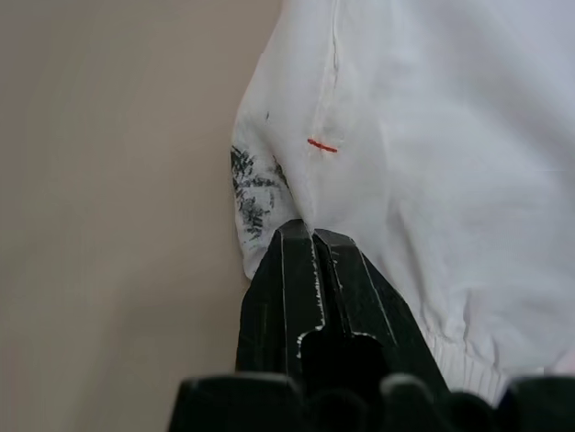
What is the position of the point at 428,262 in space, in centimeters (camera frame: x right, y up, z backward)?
(4.1, -1.4, -10.6)

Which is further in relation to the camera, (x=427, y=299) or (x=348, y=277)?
(x=427, y=299)

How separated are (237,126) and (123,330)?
0.222 ft

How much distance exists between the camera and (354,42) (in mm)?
108

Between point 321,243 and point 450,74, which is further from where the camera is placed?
point 450,74

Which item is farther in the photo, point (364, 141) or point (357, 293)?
point (364, 141)

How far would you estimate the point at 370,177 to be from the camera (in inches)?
4.16

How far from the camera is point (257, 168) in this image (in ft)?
0.33

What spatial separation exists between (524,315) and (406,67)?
8.2 cm

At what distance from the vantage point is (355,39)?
0.355ft

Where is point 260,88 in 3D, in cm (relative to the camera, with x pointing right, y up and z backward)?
(-0.8, 3.7, -10.4)

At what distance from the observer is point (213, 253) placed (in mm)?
105

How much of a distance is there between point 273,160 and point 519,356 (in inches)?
3.52

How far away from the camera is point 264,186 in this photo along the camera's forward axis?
10.0 centimetres

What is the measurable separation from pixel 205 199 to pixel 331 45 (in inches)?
2.29

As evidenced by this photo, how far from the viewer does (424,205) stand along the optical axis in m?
0.11

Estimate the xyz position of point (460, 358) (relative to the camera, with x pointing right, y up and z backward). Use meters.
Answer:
(0.049, -0.040, -0.102)

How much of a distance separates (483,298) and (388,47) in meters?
0.08

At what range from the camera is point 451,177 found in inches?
4.35

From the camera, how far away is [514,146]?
11.4 cm
